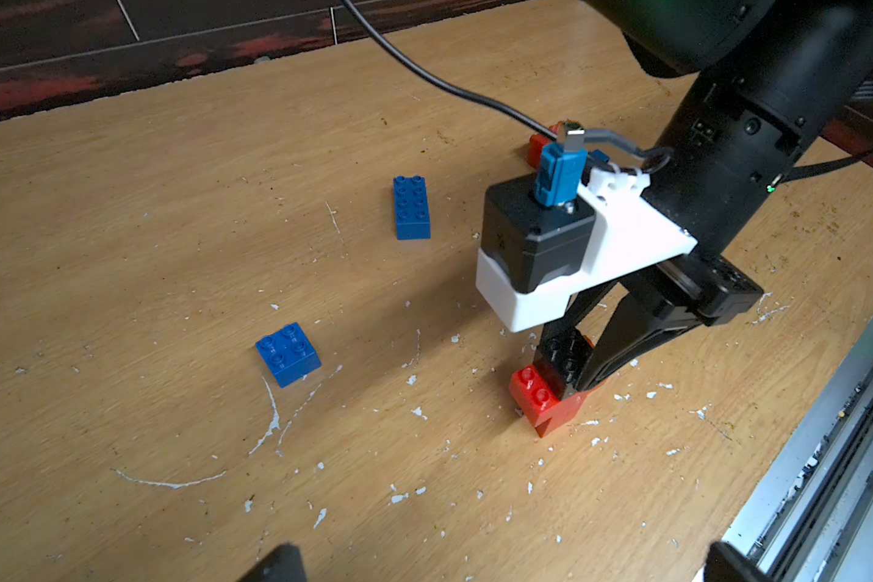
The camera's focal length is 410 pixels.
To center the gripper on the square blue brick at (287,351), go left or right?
Left.
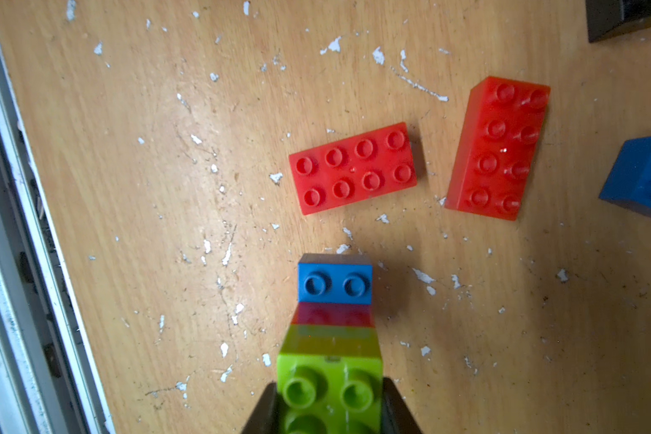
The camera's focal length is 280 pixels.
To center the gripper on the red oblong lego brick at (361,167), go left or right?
Right.
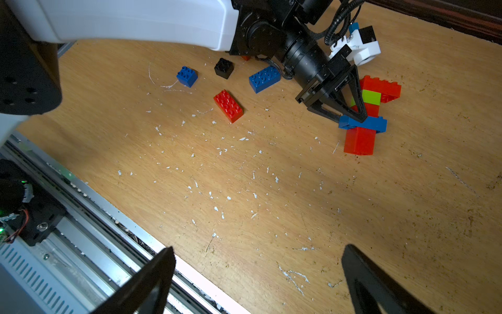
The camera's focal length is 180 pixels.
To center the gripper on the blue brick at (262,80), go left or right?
Right.
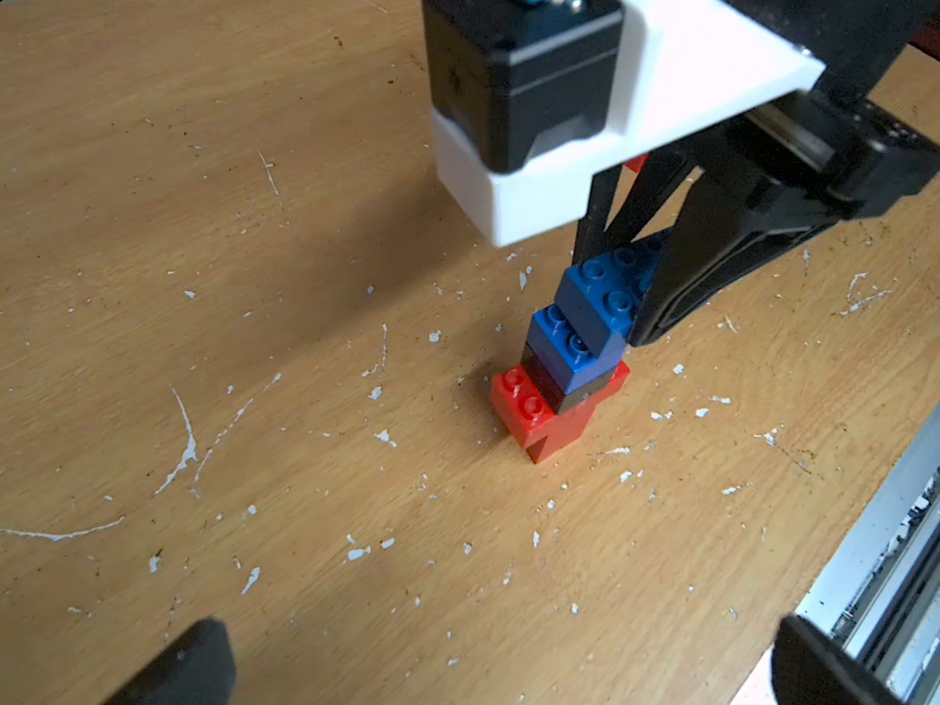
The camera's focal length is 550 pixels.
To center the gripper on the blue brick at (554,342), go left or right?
Right.
